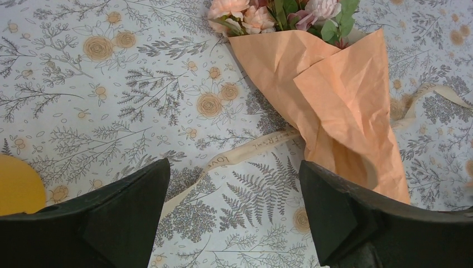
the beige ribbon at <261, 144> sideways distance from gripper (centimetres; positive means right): 4.1
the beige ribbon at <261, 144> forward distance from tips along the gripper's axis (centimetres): 15.7
